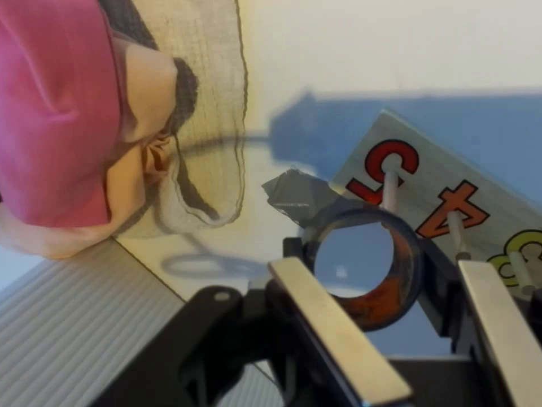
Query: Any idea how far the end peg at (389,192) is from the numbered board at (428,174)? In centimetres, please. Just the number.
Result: 2.5
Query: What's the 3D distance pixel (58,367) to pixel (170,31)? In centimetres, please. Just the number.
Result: 19.7
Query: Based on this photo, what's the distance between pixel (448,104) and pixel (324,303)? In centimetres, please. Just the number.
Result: 14.9
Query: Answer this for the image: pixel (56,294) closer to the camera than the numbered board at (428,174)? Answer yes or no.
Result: No
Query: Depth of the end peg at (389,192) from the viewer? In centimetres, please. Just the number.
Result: 21.5
